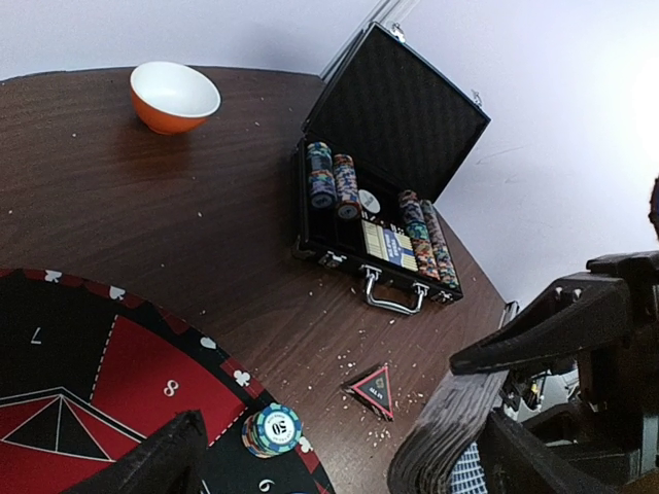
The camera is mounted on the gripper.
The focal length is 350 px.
what depth is the spot at pixel (x=134, y=291) at
Options: 55 centimeters | 118 centimeters | 12 centimeters | 26 centimeters
26 centimeters
What depth does the camera see the spot at pixel (x=310, y=344) at?
Options: 35 centimeters | 72 centimeters
35 centimeters
The spot at pixel (x=488, y=473) or the spot at pixel (x=554, y=213): which one is farther away from the camera?
Options: the spot at pixel (x=488, y=473) | the spot at pixel (x=554, y=213)
the spot at pixel (x=554, y=213)
Between the spot at pixel (x=573, y=449) and the spot at pixel (x=126, y=58), which is further from where the shot was taken?
Options: the spot at pixel (x=126, y=58) | the spot at pixel (x=573, y=449)
the spot at pixel (x=126, y=58)
